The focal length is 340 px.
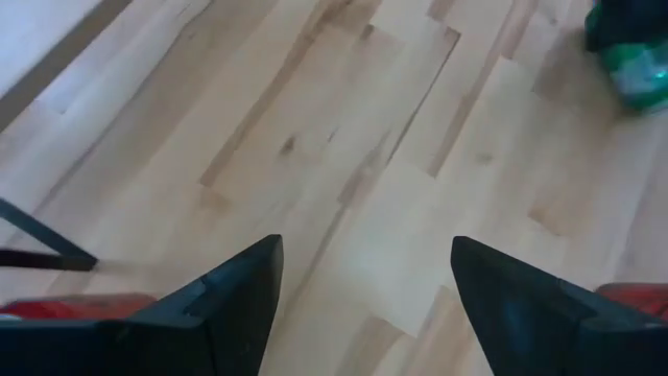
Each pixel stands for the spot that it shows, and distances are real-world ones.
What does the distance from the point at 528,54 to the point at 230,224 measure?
34.1 centimetres

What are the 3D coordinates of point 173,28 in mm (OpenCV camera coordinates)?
(-156, -155, 320)

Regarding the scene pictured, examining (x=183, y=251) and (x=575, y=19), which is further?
(x=575, y=19)

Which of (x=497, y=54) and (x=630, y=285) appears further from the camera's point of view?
(x=497, y=54)

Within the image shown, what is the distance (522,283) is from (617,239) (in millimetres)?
318

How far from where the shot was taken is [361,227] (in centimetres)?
28.9

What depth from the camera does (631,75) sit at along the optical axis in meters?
0.322

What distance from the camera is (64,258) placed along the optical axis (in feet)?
0.859

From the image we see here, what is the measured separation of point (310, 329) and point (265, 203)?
4.27 inches

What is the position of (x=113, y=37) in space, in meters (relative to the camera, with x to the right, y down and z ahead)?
(-0.209, -0.144, 0.312)

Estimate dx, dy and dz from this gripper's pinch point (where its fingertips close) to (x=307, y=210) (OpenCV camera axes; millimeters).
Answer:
(-35, -3, 179)

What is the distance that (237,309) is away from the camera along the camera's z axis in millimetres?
70

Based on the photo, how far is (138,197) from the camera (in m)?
0.279

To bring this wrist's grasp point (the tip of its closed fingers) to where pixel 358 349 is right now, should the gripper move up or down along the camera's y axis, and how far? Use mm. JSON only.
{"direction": "down", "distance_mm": 105}

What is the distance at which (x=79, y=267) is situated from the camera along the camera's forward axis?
261 mm

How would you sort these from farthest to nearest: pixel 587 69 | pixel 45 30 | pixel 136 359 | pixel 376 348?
pixel 587 69
pixel 45 30
pixel 376 348
pixel 136 359

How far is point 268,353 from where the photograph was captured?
10.16 inches

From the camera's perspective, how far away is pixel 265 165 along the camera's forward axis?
0.968ft

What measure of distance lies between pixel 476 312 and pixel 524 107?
1.003 feet

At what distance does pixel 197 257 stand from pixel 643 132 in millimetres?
440

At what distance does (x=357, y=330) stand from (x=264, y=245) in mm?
200

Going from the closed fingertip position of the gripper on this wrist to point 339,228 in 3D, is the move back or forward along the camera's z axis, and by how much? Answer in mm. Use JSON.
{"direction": "forward", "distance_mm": 177}

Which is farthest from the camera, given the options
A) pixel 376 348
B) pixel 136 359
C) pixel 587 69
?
pixel 587 69

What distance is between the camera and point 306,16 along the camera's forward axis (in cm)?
33.7

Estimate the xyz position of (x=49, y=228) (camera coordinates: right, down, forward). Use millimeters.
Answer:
(-229, 29, 267)

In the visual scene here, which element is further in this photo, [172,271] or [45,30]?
[45,30]

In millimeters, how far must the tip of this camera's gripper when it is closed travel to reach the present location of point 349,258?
176
